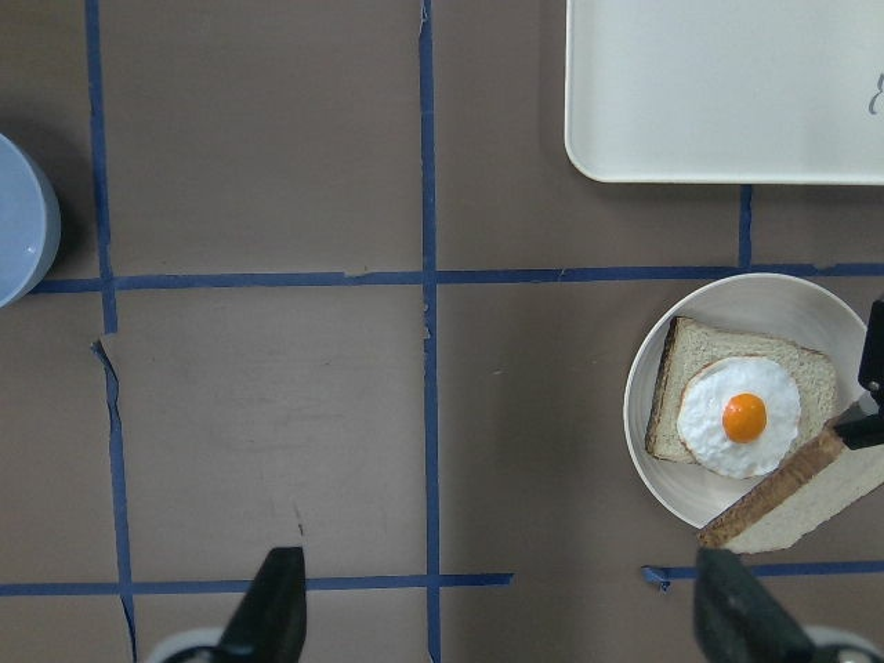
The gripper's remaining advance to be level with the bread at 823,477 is 20.0 centimetres.
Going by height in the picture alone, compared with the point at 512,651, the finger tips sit higher.
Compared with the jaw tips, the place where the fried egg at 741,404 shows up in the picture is higher.
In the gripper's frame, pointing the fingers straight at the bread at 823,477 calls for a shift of 20.1 centimetres right and 4.7 centimetres down.
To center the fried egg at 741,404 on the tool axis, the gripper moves 19.9 centimetres right and 2.8 centimetres down.
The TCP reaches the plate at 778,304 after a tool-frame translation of 23.3 centimetres right, 4.3 centimetres up and 32.6 centimetres forward.
